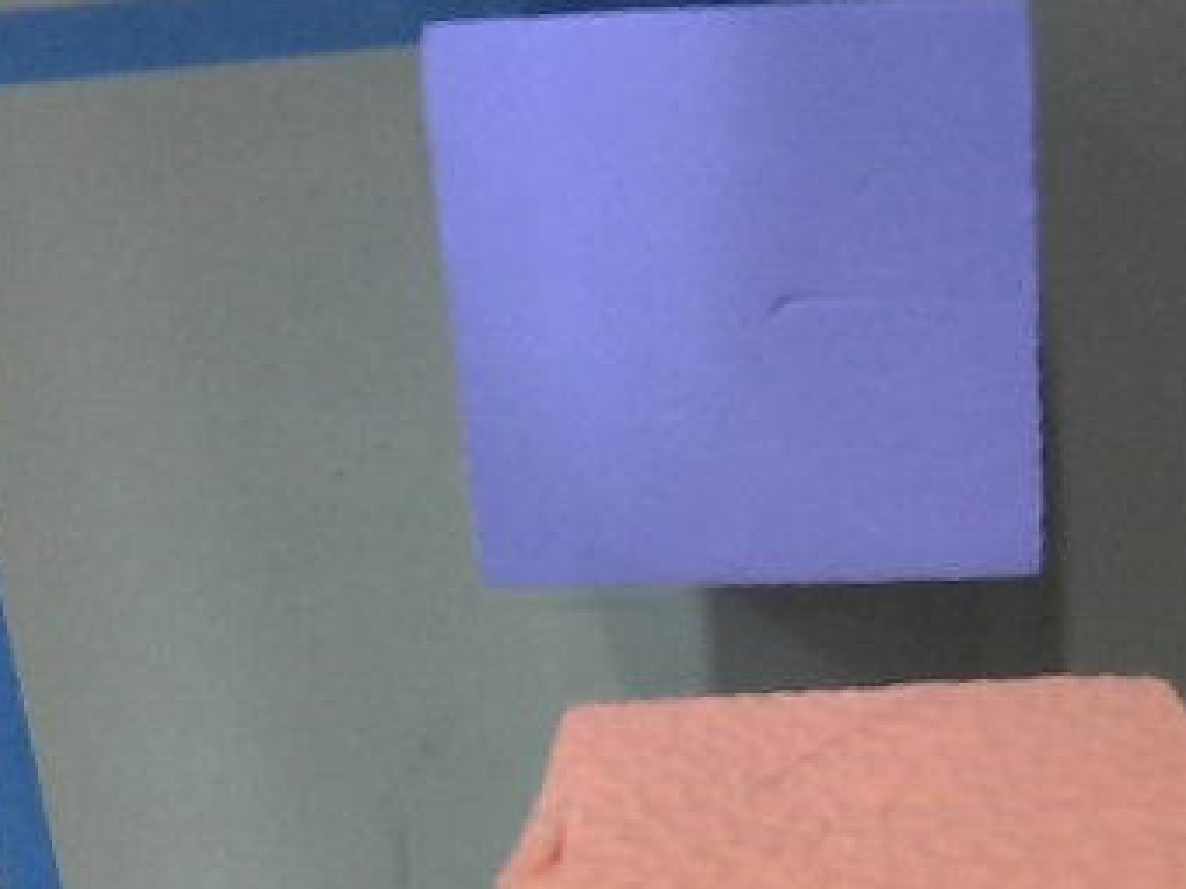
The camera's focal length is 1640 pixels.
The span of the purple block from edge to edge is 6.0 cm.
